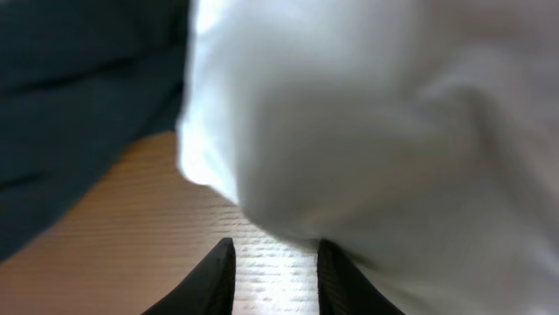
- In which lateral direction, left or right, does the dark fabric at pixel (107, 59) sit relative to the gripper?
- left
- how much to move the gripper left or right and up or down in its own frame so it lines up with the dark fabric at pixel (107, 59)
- 9.7 cm to the left, 5.4 cm up
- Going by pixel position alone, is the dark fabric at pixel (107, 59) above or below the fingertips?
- above
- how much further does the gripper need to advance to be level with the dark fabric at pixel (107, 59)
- 9.6 cm
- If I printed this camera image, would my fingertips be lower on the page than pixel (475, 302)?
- no
